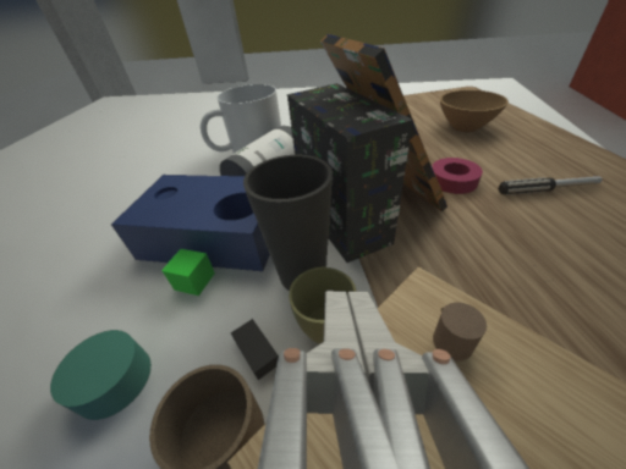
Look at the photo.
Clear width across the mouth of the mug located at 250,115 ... 3 inches
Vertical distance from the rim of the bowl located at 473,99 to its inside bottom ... 2 inches
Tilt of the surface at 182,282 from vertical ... 0°
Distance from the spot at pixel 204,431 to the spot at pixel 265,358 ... 2 inches
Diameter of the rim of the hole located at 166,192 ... 1 inch
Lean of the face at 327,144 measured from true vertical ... 0°
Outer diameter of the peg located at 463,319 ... 1 inch
